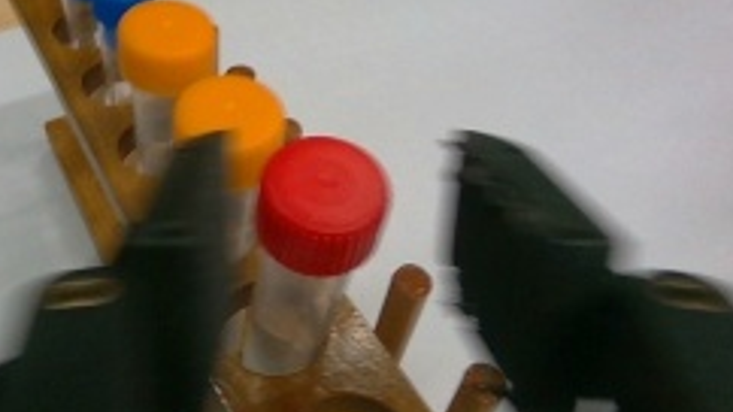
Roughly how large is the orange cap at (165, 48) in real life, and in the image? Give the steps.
True span ≈ 2.0 cm
Edges: (119, 48), (216, 48)
Span in pixels = 216 − 119 = 97 px
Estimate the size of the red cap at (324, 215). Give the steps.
True span ≈ 2.2 cm
Edges: (324, 137), (324, 274)
Span in pixels = 274 − 137 = 137 px
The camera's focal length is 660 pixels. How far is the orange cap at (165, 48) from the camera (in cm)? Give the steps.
Depth = focal length × true span ÷ span in pixels = 660 × 2.0 ÷ 97 = 13.6 cm
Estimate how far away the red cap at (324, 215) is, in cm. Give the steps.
Depth = focal length × true span ÷ span in pixels = 660 × 2.2 ÷ 137 = 10.6 cm
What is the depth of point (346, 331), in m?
0.136
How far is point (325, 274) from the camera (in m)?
0.106
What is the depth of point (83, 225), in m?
0.259
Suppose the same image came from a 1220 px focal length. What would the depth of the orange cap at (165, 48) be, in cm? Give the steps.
Depth = focal length × true span ÷ span in pixels = 1220 × 2.0 ÷ 97 = 25.2 cm
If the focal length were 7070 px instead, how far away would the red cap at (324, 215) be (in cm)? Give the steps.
Depth = focal length × true span ÷ span in pixels = 7070 × 2.2 ÷ 137 = 113.5 cm
